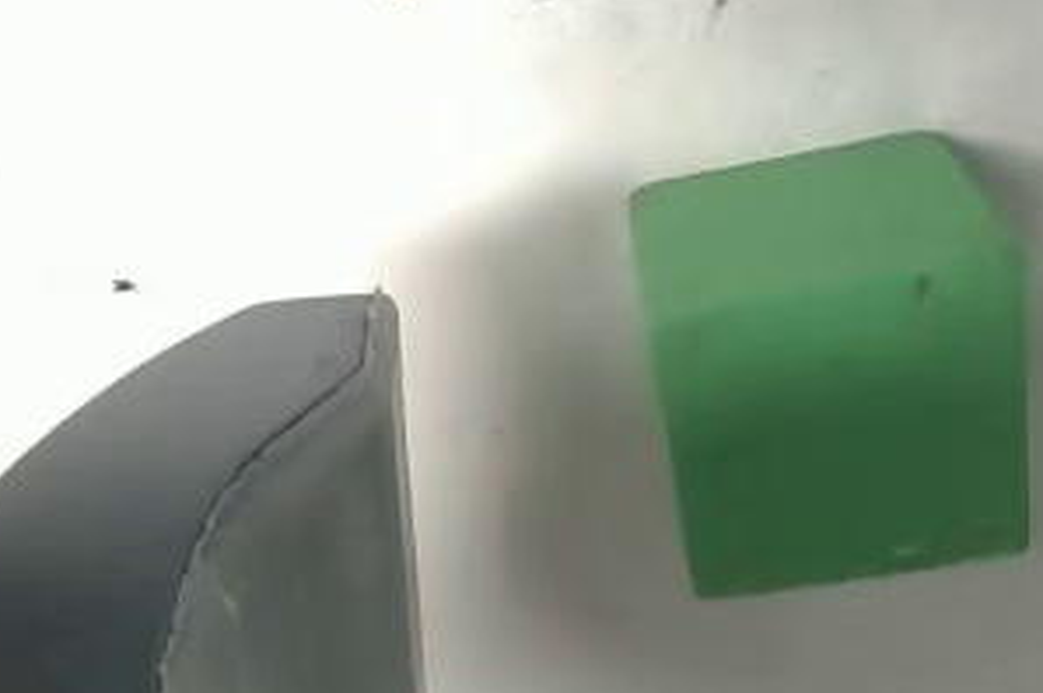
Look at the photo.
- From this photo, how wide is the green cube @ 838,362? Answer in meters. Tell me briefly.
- Around 0.04 m, I'd say.
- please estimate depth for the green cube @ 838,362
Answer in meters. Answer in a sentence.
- I'd estimate 0.15 m.
